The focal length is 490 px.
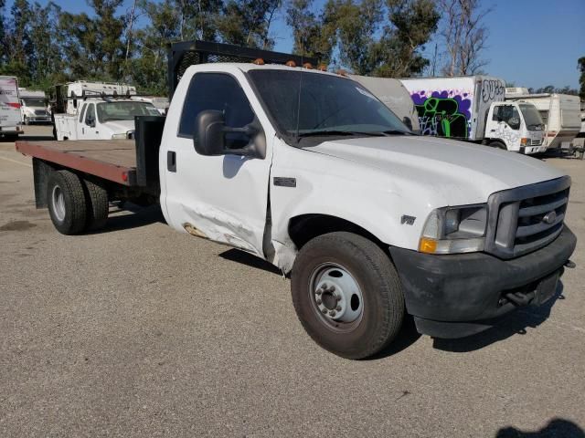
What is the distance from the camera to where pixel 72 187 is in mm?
6016

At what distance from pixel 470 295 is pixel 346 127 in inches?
69.5

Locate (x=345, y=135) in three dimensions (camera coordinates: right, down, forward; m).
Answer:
(0.41, -0.65, 3.82)

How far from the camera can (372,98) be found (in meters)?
4.64

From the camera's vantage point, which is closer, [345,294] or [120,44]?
[345,294]

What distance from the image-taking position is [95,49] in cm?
4931

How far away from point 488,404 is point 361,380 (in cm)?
75

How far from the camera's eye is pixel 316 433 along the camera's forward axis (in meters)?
2.63

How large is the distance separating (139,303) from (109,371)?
3.69 ft

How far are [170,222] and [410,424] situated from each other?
9.56 ft

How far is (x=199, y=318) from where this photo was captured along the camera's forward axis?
3982 mm

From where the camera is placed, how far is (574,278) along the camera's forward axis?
5.04 metres

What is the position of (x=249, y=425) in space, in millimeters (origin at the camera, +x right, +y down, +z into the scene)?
(-236, 1125, 2680)

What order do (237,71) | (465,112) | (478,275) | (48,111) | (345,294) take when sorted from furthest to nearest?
1. (48,111)
2. (465,112)
3. (237,71)
4. (345,294)
5. (478,275)

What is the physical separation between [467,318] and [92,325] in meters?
2.75

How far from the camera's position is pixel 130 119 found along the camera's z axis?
42.9 feet

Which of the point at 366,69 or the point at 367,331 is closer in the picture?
the point at 367,331

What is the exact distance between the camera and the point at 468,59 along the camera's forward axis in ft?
111

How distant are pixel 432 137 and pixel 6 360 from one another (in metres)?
3.69

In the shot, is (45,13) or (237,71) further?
(45,13)

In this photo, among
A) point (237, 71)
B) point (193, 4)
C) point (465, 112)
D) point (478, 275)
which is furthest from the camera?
point (193, 4)

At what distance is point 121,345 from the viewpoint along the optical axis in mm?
3520

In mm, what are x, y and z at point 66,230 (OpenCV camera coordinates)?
(-2884, 146, 6285)
